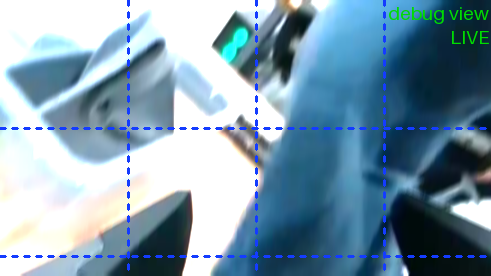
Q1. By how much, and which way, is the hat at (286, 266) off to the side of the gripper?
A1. Left: 0.5 centimeters.

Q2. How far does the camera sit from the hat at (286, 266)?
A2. Approx. 8.9 centimeters.

